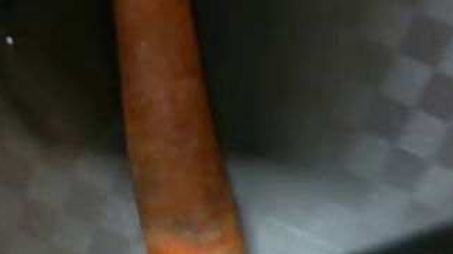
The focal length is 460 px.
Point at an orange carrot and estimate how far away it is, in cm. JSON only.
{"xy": [184, 195], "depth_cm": 11.9}
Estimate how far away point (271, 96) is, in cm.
13.7
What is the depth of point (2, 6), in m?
0.134
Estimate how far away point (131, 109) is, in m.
0.119
